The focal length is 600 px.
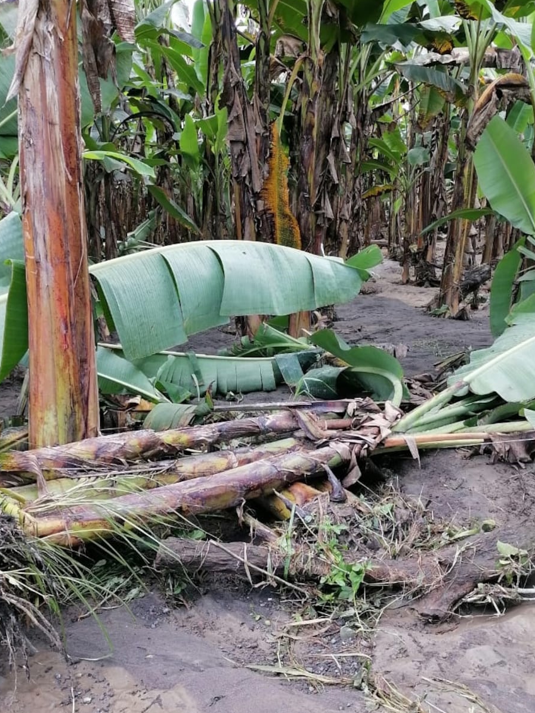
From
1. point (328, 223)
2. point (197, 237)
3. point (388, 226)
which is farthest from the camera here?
point (388, 226)

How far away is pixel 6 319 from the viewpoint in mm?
2499

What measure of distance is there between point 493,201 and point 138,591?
3320 millimetres

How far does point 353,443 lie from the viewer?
9.51 feet

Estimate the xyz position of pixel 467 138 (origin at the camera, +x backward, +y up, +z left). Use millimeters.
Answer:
(-5708, 2018, -1869)

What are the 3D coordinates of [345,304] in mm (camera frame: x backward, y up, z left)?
(-8871, 744, -1149)

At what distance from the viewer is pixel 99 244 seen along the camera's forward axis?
19.4ft

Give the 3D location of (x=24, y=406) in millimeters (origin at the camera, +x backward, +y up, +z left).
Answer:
(-3152, -265, 1248)

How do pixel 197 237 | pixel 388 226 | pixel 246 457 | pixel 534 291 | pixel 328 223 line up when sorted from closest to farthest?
pixel 246 457 < pixel 534 291 < pixel 328 223 < pixel 197 237 < pixel 388 226

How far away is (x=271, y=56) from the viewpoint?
519 centimetres

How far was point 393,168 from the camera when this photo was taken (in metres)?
10.6

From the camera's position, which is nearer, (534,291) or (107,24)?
(107,24)

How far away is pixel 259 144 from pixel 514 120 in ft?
12.3

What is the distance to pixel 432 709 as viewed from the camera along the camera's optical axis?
159 cm

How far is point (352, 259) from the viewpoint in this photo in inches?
135

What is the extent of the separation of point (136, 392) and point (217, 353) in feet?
4.91

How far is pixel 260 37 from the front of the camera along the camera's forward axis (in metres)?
4.72

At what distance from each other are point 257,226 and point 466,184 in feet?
10.1

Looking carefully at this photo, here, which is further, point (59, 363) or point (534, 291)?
point (534, 291)

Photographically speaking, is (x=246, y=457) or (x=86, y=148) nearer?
(x=246, y=457)

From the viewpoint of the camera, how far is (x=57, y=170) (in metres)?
2.39

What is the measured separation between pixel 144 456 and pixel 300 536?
2.47 ft

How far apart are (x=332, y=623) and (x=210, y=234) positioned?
19.9 feet
